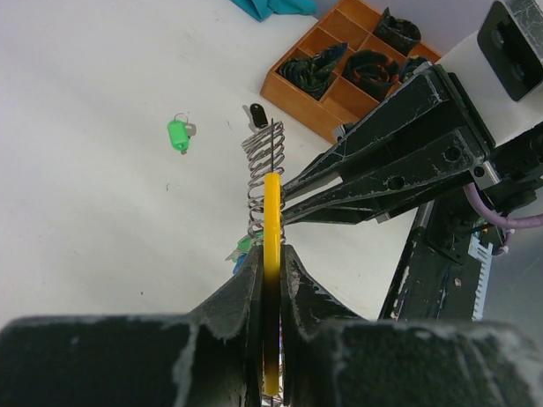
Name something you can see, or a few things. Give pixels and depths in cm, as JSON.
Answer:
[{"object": "black-headed key", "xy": [257, 113], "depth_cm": 51.5}, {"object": "yellow handle", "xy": [271, 206], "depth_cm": 11.7}, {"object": "loose green-headed key", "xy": [177, 134], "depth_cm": 45.1}]

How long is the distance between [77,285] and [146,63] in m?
0.325

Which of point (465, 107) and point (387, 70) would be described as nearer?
point (465, 107)

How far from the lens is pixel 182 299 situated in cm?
36.1

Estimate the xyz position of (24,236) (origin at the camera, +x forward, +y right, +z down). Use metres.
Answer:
(0.342, -0.246, 0.033)

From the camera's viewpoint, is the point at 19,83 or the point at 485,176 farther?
the point at 19,83

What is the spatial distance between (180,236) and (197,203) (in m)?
0.048

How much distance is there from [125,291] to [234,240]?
0.129 m

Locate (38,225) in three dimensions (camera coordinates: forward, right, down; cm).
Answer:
(35.1, -23.8, 2.3)

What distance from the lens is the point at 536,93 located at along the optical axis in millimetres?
160

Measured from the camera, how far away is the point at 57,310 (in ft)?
1.055

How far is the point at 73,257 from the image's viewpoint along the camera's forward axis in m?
0.347

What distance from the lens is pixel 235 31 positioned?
595 mm

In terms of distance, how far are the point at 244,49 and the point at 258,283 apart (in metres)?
0.553

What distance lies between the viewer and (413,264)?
1.569 feet

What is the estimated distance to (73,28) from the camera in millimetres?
484

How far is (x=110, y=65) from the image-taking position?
18.71 inches

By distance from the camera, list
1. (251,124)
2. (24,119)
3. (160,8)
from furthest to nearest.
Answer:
(160,8)
(251,124)
(24,119)
